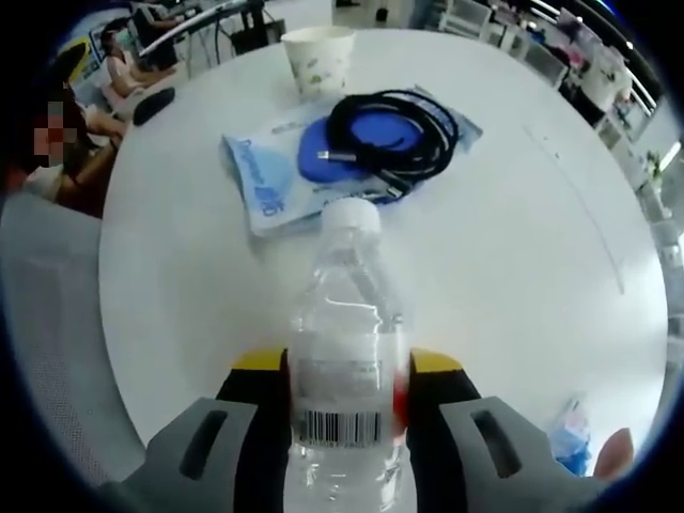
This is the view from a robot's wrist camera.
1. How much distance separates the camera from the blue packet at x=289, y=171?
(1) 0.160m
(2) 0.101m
1
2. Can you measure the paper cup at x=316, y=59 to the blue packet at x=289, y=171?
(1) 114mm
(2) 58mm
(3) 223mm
1
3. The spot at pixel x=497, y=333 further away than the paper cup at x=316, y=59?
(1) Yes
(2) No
2
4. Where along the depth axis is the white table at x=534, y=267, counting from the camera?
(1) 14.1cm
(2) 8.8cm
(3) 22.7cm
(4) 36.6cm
1
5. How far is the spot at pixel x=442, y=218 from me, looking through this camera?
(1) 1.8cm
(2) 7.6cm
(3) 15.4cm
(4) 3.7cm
3
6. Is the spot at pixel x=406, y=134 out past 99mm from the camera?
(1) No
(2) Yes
2
